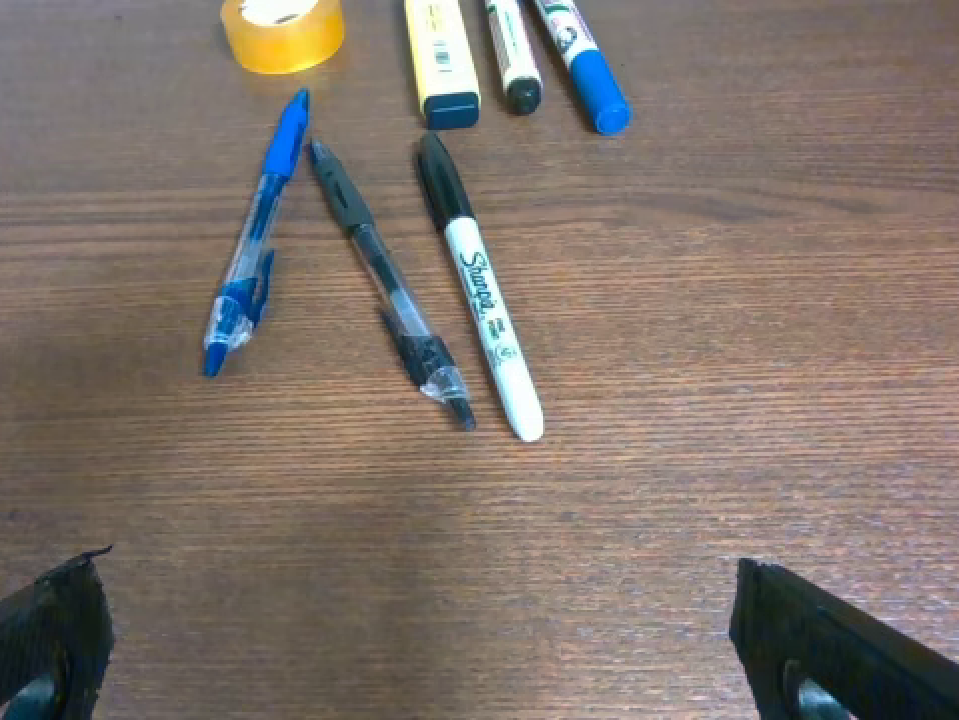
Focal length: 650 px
Swiping on a touchscreen showing this image from the blue pen at pixel (244, 289) straight over to the black pen at pixel (422, 351), would the swipe go right or left?
Right.
To crop the black pen at pixel (422, 351) out of the photo while keeping the yellow tape roll, which edge should you trim from: top or bottom?
Bottom.
If a pointer landed on the black pen at pixel (422, 351) when it was meant for the blue pen at pixel (244, 289), which direction would correct it, right or left?
Left.
Would the yellow tape roll have to move leftward in the picture to reach its centre?
No.
If the robot turned its wrist camera as little as possible so that the yellow tape roll ended up dead centre, would it turn left or right?
Left.
